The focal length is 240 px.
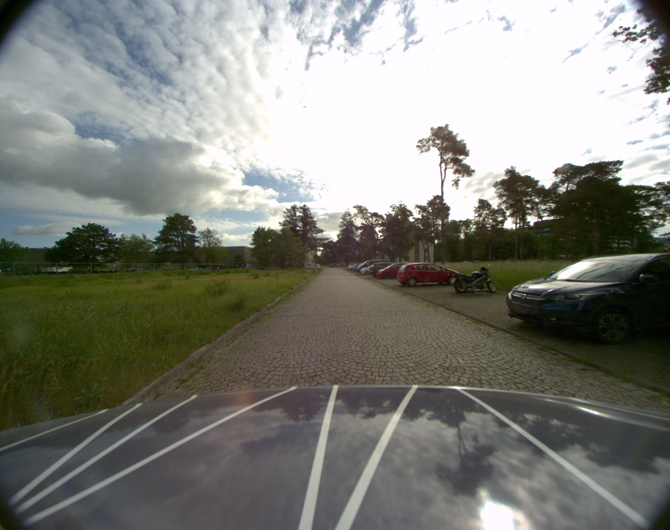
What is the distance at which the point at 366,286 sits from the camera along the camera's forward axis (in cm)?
1596

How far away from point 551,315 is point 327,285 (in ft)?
43.2

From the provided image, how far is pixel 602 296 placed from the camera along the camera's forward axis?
13.9ft

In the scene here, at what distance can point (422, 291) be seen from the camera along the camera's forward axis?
12977mm

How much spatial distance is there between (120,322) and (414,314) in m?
7.41

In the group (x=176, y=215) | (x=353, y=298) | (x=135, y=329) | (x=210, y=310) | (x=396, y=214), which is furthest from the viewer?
(x=176, y=215)

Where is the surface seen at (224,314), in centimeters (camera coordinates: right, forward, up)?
(-322, 678, -133)

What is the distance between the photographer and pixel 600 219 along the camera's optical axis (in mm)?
45025

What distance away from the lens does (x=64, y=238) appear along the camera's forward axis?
250ft

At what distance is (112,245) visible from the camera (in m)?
78.6

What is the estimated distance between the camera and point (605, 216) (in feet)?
160

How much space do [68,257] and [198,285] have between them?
89.6 m

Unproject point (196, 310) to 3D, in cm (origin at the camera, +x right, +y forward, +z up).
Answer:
(-404, 680, -124)

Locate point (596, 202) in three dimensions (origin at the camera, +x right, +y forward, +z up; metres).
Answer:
(47.36, 42.76, 11.79)

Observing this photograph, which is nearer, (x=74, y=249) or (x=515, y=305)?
(x=515, y=305)

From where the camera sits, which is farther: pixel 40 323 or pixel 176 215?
pixel 176 215

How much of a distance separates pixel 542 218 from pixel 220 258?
88051 mm

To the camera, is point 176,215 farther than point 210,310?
Yes

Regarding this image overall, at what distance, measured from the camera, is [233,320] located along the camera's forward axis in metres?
6.23

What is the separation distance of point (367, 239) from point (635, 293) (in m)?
72.5

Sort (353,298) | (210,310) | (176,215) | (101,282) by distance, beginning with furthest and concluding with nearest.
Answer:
1. (176,215)
2. (101,282)
3. (353,298)
4. (210,310)

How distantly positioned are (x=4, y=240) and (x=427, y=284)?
429 feet

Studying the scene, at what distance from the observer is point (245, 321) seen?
6427mm
